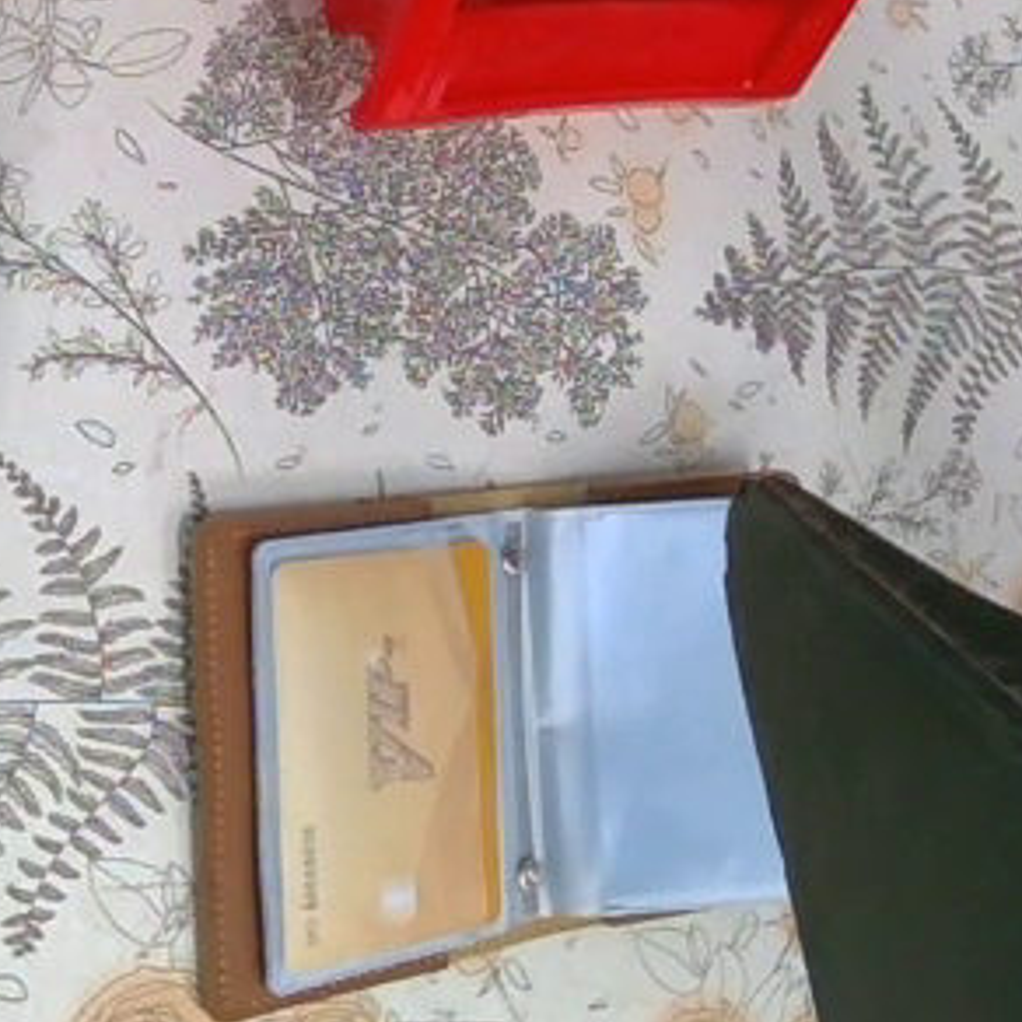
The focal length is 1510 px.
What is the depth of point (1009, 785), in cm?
8.5
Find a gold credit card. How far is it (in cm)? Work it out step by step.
Position in the image: (379, 614)
Edge pixels: (374, 554), (393, 956)
Size in the image = √((393 - 374)² + (956 - 554)²) = 402 px
Real size ≈ 8.6 cm
Depth = focal length × real size / size in the image = 1510 × 8.6 / 402 = 32.3 cm
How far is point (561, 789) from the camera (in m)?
0.35
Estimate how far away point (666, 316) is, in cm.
37.9
